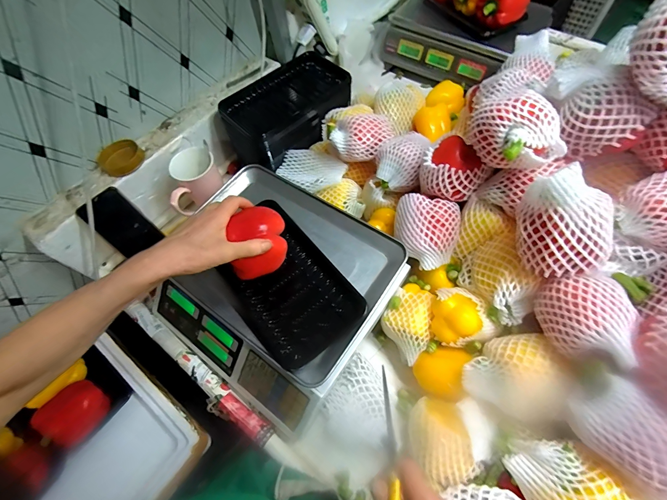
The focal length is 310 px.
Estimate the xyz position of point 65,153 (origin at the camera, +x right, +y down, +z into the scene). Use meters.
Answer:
(-0.450, -0.162, 0.525)

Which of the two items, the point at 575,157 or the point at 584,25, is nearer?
the point at 575,157

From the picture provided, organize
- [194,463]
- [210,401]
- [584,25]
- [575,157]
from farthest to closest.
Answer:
[584,25]
[194,463]
[210,401]
[575,157]

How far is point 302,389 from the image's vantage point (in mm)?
415

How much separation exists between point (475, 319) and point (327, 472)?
0.293 meters

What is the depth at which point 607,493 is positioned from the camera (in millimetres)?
300

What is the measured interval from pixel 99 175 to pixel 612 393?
782mm

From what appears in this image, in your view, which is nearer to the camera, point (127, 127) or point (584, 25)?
point (127, 127)

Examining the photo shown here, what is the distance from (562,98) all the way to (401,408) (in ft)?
1.524

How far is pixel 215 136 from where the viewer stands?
25.77 inches

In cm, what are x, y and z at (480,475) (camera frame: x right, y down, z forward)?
(18.0, 27.6, 38.3)

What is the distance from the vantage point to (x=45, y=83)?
18.12 inches

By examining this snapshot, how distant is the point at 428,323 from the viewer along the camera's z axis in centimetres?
45.5

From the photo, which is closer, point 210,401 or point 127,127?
point 210,401

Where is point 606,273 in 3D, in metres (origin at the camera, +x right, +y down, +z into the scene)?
(0.318, 0.027, 0.364)

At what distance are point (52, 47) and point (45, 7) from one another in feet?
0.159

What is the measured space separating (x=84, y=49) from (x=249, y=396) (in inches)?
22.97

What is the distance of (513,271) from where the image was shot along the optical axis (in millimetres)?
398

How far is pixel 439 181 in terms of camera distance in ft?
1.514

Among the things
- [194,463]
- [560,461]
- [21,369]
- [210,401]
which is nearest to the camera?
[21,369]

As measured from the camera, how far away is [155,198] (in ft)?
2.072

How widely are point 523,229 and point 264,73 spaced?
0.572 meters

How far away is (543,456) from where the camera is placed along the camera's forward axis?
326mm
